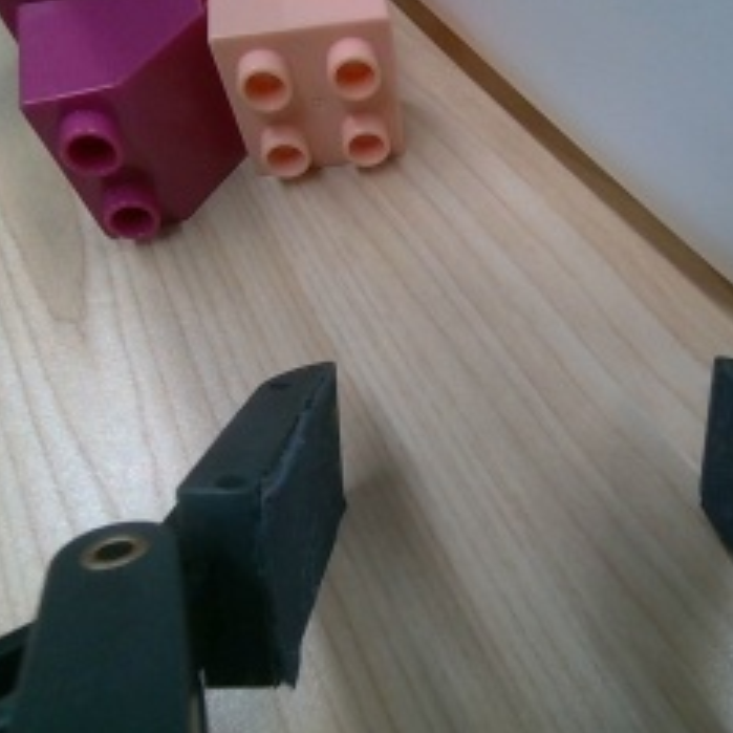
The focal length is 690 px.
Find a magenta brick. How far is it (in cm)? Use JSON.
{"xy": [124, 102], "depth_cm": 11.3}
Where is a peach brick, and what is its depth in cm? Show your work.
Position in the image: (309, 67)
Edges: (225, 84), (394, 69)
Size in pixels = sqrt((394 - 225)^2 + (84 - 69)^2) = 170 px
Actual size: about 3.0 cm
Depth = focal length * actual size / size in pixels = 690 * 3.0 / 170 = 12.2 cm
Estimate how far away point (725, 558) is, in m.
0.103
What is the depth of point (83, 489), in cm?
10.8
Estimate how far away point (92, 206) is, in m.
0.126
